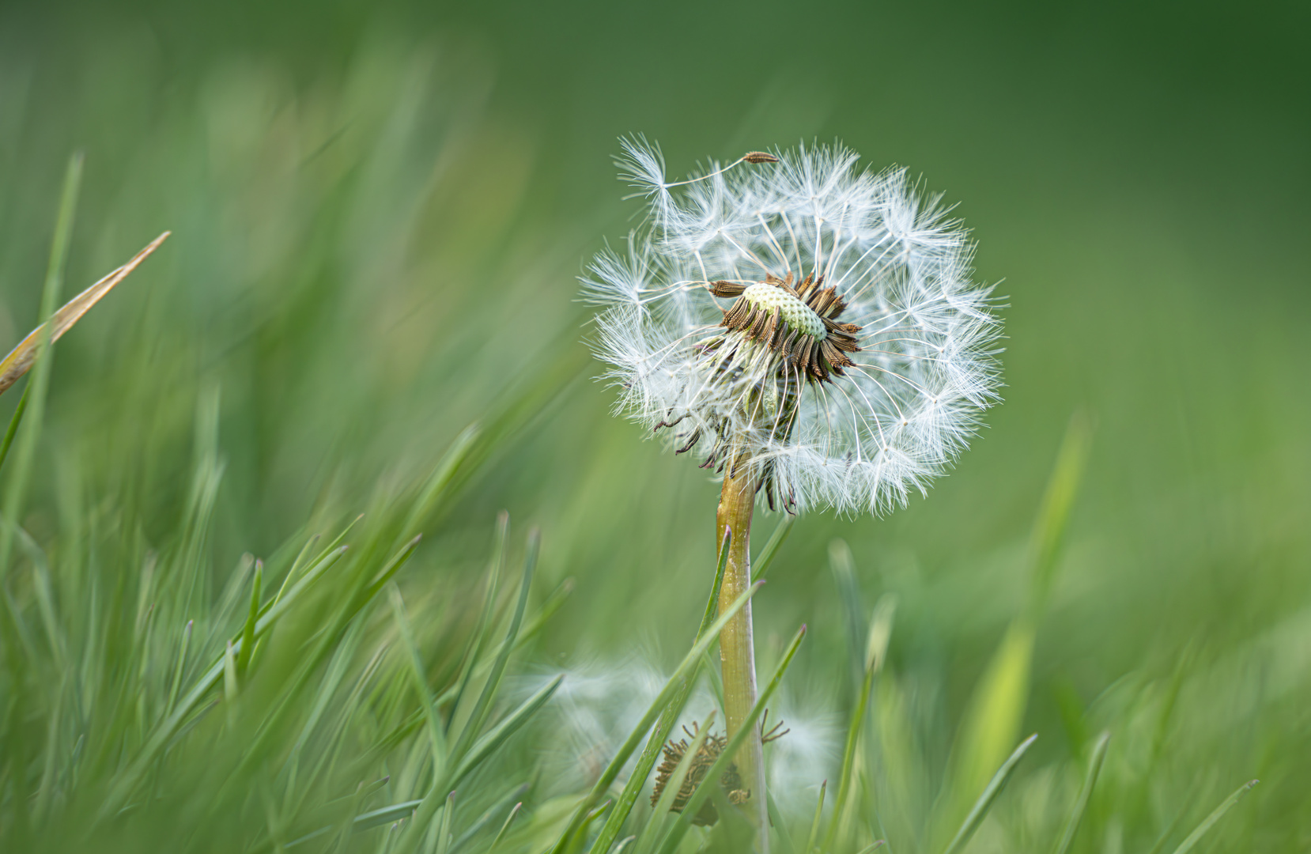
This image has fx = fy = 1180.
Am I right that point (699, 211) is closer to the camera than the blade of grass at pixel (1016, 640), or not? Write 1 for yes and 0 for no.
0
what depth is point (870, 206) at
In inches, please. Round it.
~6 inches
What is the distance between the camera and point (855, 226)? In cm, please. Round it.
~16 centimeters
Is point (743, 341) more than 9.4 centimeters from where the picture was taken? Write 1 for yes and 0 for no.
1
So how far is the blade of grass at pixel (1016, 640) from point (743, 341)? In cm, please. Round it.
~5 centimeters
